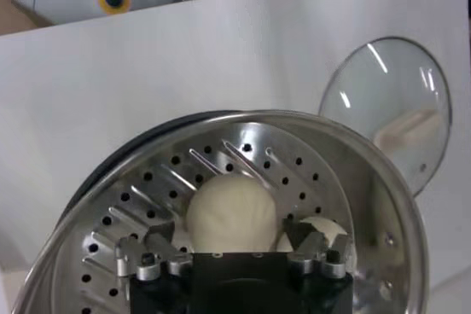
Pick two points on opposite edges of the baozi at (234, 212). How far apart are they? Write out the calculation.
Physical size: about 7.8 cm
Edge pixels: (187, 212), (276, 212)
Apparent size = 276 - 187 = 89 px
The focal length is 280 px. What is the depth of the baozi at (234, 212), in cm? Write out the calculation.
Distance from the camera = focal length * physical size / apparent size = 280 * 7.8 / 89 = 24.5 cm
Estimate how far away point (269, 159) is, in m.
0.25
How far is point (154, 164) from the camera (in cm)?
22.0
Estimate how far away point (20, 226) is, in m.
0.33
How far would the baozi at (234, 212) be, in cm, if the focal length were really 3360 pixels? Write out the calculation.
Distance from the camera = focal length * physical size / apparent size = 3360 * 7.8 / 89 = 294.5 cm
